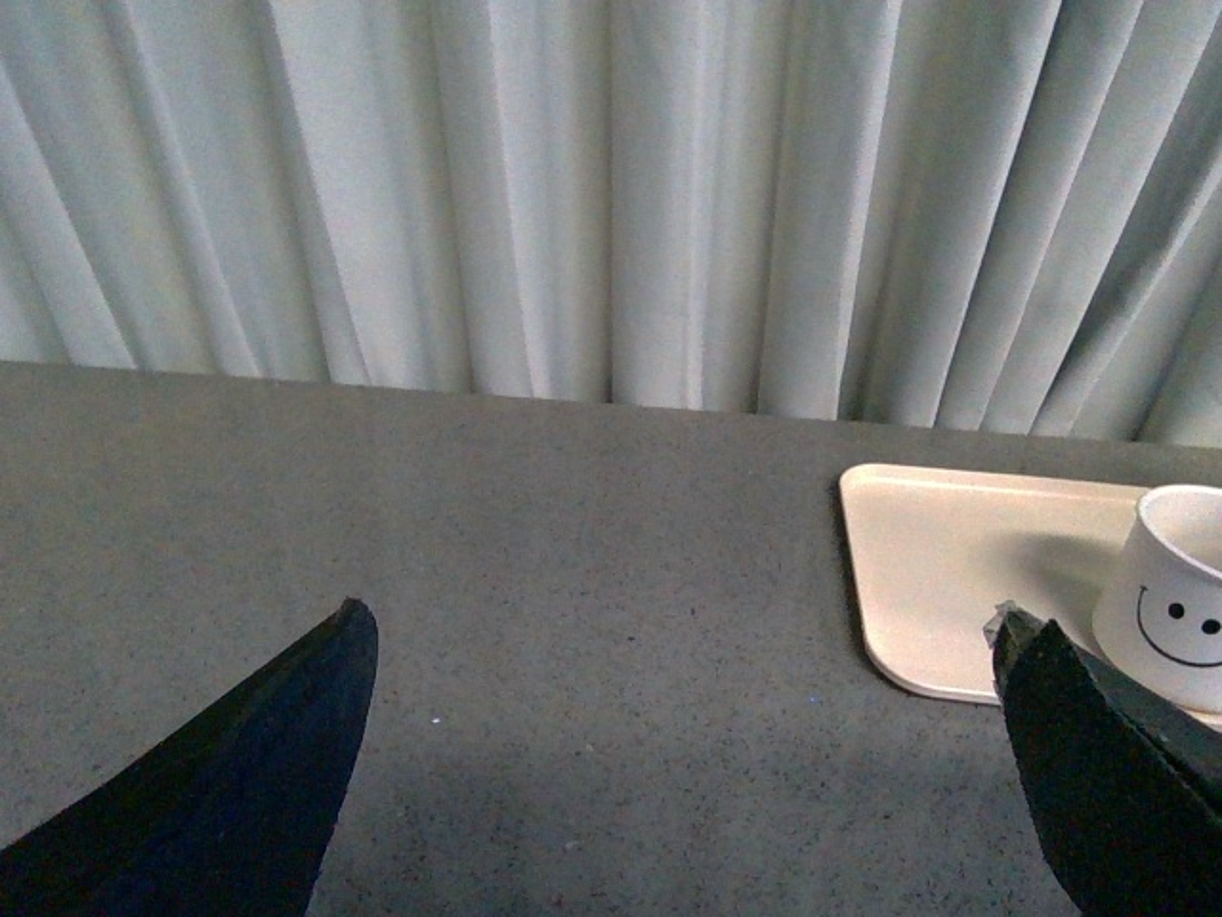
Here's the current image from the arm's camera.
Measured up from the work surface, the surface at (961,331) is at 9.5 cm.
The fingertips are 23.3 cm off the work surface.
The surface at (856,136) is 23.8 cm above the work surface.
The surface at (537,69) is 27.3 cm above the work surface.
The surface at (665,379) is 3.3 cm above the work surface.
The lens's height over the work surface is 30.3 cm.
